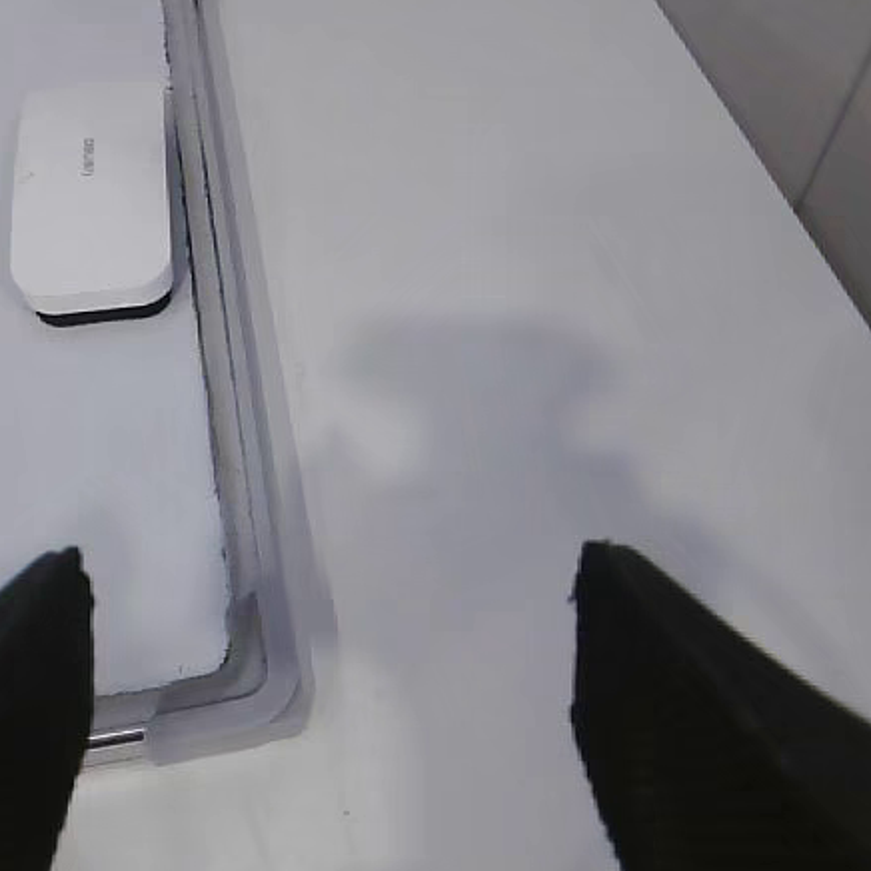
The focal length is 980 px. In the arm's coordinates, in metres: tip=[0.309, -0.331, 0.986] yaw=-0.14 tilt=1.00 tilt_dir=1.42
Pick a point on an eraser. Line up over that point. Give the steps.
Eraser: pixel (90, 200)
Where the gripper would land: (304, 858)
Error right in the picture: about -0.085 m
Error up in the picture: about 0.237 m
Picture right, in the arm's axes = (cos(yaw), sin(yaw)) = (cos(-0.14), sin(-0.14)) = (0.990, -0.140)
Picture up, in the arm's axes = (-sin(yaw), cos(yaw)) = (0.140, 0.990)
Move = error right * picture right + error up * picture up = -0.085 * (0.990, -0.140) + 0.237 * (0.140, 0.990) = (-0.051, 0.247) m
Target = tip + move = (0.309, -0.331) + (-0.051, 0.247) = (0.258, -0.084) m
Distance to move = sqrt((-0.051)^2 + 0.247^2) = 0.252 m
Lined up before moving (within 0.02 m)? 0.252 >= 0.02, so no
